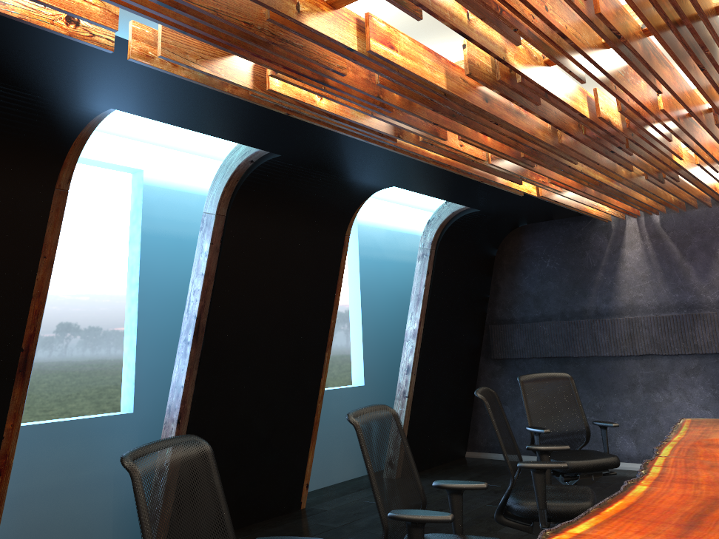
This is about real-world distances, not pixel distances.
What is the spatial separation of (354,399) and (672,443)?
4425 mm

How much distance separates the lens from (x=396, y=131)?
14.3 feet

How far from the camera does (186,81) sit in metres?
3.58

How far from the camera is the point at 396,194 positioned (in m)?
8.95

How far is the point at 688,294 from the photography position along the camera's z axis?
7.66 metres

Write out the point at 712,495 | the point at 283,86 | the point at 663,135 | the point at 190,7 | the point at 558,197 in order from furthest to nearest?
the point at 558,197 → the point at 663,135 → the point at 283,86 → the point at 712,495 → the point at 190,7

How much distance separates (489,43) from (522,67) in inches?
14.9

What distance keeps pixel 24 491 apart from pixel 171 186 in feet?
9.40

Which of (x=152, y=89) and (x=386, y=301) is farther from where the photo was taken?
(x=386, y=301)

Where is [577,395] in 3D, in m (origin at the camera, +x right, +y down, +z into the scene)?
(1.98, 1.12, 6.10)

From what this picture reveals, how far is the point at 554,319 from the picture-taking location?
8.66 meters

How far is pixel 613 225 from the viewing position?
26.9 ft

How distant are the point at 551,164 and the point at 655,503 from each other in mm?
2935

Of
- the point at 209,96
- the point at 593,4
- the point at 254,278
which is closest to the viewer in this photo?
the point at 593,4

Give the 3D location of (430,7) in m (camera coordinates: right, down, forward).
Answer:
(0.30, -1.11, 2.64)

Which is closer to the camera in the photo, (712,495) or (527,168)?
(712,495)

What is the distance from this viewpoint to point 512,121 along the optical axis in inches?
166

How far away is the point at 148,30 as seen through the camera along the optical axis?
3.09 m

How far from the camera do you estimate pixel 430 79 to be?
11.2ft

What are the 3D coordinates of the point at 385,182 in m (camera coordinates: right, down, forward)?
(0.25, -0.83, 6.10)

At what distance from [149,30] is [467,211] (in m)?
5.26

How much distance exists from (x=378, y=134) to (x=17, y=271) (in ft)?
8.22

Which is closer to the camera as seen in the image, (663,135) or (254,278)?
(663,135)
